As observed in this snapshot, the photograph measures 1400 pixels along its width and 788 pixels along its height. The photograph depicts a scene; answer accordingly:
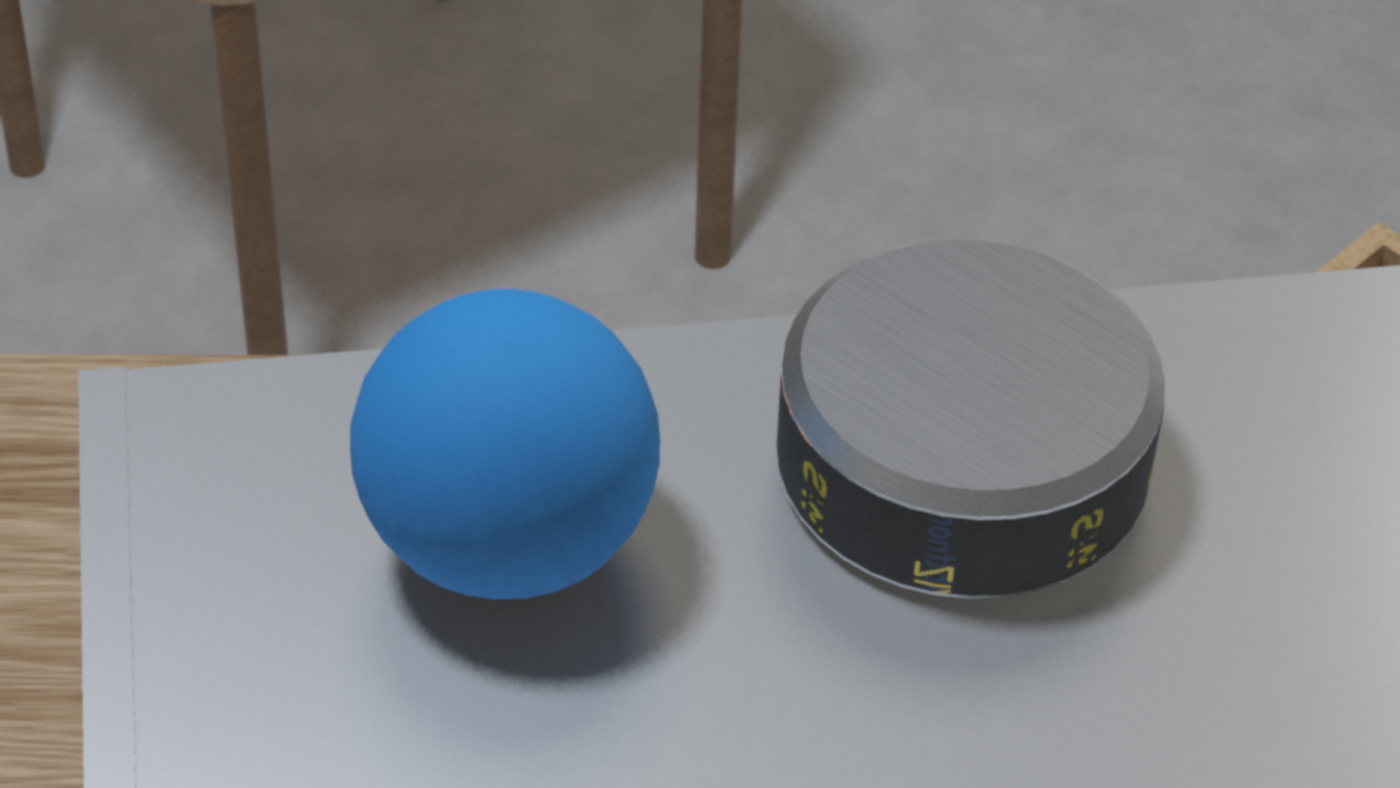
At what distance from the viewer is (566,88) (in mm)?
2616

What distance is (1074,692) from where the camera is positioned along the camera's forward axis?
704mm

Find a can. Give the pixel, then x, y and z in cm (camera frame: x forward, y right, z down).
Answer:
[968,418], at (71.1, 5.8, 0.5)

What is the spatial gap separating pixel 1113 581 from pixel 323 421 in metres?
0.184

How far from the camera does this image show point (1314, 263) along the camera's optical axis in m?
2.498

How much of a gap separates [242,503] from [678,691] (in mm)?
111

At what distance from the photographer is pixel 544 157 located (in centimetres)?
255.9

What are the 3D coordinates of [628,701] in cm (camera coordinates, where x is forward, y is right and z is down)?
(70.0, -1.5, 6.6)

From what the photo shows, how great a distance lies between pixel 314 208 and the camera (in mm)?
2513

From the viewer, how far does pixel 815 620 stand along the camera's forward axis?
716 mm

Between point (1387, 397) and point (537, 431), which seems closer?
point (537, 431)

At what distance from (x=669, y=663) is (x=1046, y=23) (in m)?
2.033

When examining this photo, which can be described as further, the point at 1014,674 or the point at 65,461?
the point at 65,461

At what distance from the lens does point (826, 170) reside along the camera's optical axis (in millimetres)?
2557

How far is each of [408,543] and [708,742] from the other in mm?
76

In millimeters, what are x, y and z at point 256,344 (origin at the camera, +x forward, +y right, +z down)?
(2221, -300, -34)

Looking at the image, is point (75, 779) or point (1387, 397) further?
point (75, 779)

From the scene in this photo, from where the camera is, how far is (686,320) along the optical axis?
243.9 cm
